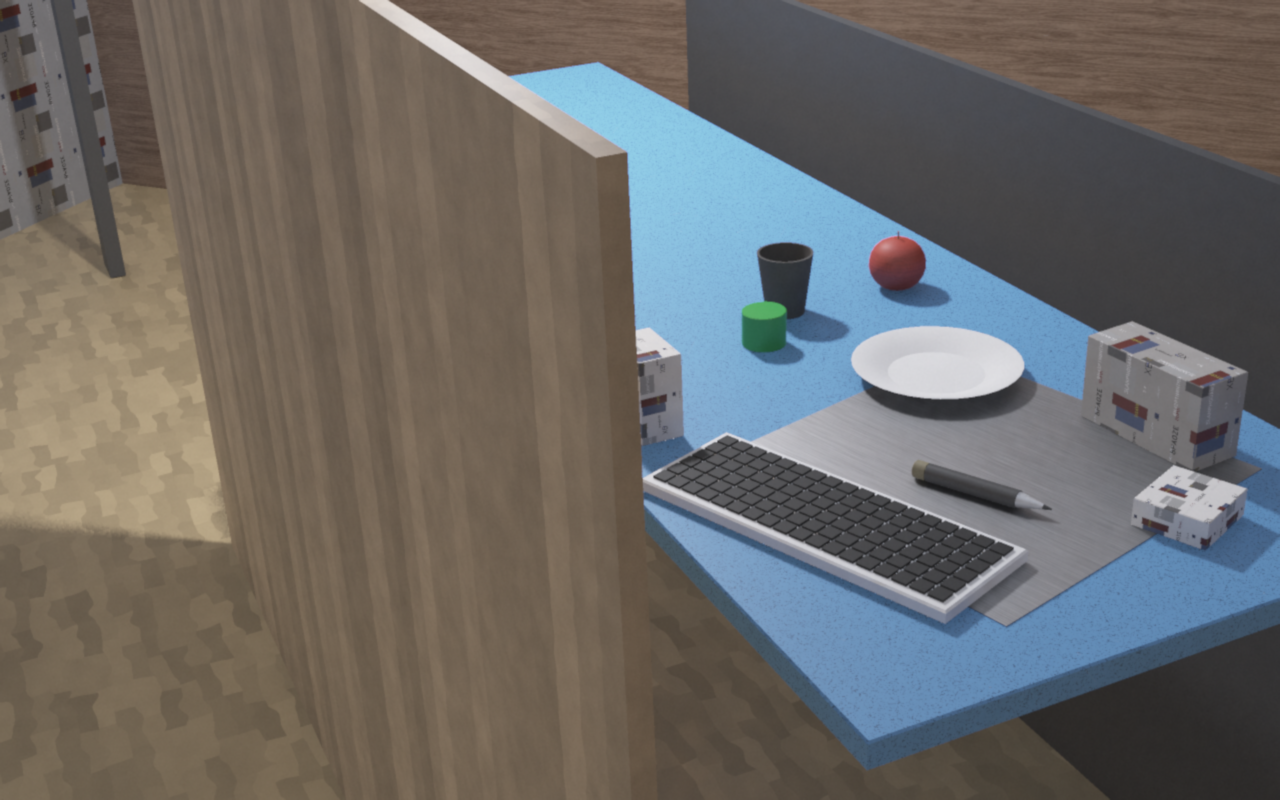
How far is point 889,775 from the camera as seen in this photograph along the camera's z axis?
97.13 inches

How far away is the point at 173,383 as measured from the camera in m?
3.86

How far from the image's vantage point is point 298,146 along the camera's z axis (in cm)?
167.3

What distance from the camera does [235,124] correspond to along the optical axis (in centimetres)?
200.6

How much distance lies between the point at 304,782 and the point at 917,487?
1.35 meters

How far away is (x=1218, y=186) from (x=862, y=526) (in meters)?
0.76

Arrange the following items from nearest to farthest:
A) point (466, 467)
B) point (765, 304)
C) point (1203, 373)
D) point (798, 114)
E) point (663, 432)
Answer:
point (466, 467) < point (1203, 373) < point (663, 432) < point (765, 304) < point (798, 114)

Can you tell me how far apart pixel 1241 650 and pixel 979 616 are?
2.841 ft

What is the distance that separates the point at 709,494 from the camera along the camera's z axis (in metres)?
1.52

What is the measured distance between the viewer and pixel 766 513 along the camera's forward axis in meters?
1.49

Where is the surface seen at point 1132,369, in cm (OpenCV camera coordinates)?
(49.3, -3.1, 158.6)

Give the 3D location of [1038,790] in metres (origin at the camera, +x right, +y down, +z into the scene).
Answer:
(0.609, 0.597, 2.422)

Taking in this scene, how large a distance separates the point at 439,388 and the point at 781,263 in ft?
2.14

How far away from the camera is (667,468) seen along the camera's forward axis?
5.153ft

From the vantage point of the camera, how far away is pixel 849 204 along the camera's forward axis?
90.19 inches

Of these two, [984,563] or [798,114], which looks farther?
[798,114]

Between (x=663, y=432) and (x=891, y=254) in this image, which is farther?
(x=891, y=254)
